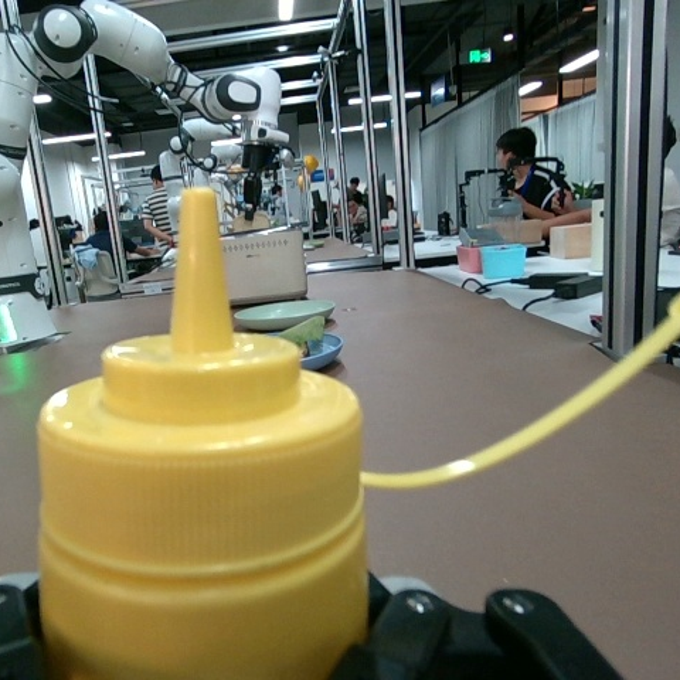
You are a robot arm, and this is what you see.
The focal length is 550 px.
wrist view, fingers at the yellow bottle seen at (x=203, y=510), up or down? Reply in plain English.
To face the yellow bottle head-on, the arm should shift in its camera frame up.
